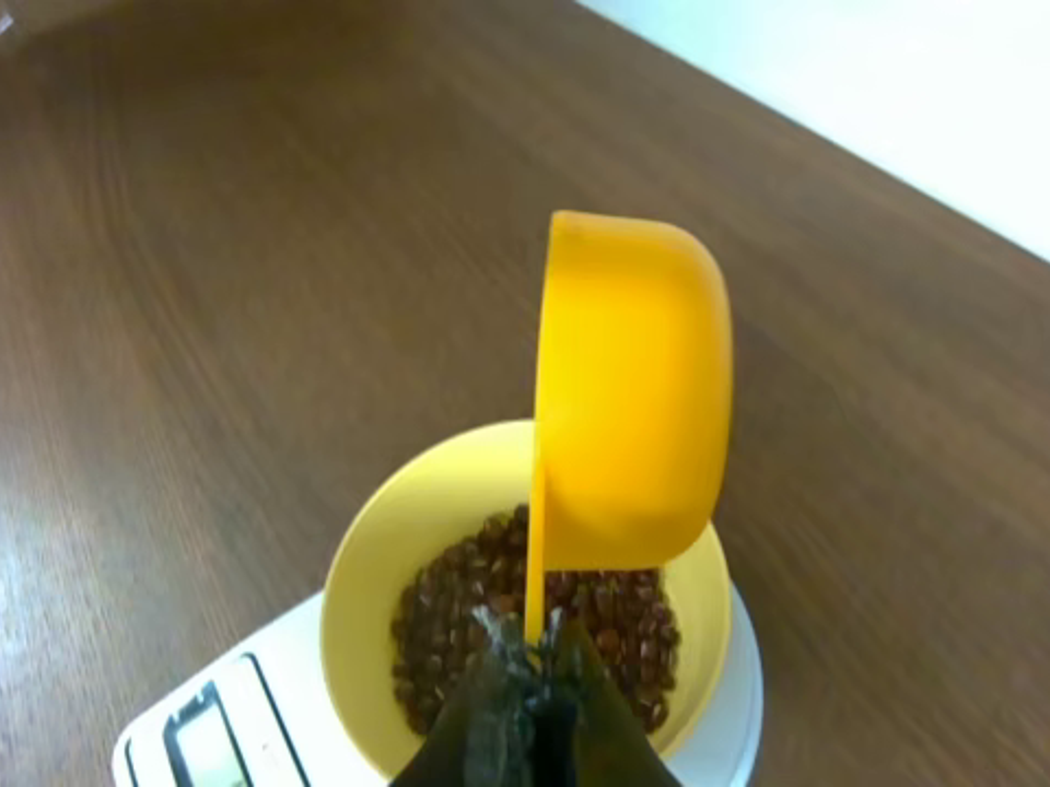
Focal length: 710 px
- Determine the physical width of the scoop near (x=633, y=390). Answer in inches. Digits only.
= 1.1
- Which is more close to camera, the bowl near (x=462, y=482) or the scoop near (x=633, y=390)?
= scoop
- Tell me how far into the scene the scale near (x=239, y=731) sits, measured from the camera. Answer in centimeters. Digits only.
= 25.3
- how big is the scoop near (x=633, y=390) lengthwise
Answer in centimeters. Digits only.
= 5.5
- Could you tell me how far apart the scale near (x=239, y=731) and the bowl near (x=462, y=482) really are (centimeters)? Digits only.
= 12.2
